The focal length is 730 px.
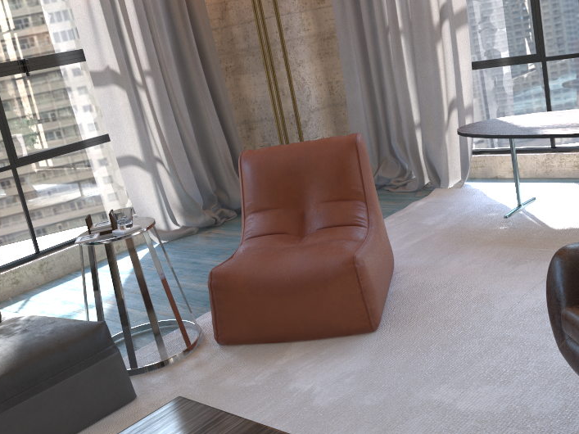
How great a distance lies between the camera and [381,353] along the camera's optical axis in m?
2.94

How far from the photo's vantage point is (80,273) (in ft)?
16.4

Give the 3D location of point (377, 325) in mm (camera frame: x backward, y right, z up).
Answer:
(-3136, 377, -467)

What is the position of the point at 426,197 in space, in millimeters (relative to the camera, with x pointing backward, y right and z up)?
(-5135, 968, 137)

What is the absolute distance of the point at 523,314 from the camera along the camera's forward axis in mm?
3031

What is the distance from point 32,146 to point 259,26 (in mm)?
1753

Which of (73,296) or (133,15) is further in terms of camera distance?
(133,15)

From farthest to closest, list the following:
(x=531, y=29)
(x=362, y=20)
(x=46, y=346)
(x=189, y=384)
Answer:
(x=362, y=20)
(x=531, y=29)
(x=189, y=384)
(x=46, y=346)

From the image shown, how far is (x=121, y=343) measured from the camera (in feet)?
11.8

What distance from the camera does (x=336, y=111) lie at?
20.2ft

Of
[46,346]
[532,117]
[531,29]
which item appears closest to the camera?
[46,346]

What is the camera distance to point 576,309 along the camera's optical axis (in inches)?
79.2

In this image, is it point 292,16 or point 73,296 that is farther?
point 292,16

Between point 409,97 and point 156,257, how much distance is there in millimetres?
2715

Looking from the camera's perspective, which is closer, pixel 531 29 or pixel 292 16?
pixel 531 29

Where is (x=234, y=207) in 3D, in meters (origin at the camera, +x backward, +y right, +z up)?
(-5.64, -0.43, 0.07)

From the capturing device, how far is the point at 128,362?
11.0 ft

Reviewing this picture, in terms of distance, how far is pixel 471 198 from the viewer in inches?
192

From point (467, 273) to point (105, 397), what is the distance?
1.81 metres

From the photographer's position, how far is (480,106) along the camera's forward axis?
530 cm

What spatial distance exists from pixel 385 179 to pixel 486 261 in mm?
2025

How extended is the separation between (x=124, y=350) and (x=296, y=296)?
37.7 inches

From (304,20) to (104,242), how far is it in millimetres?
3377
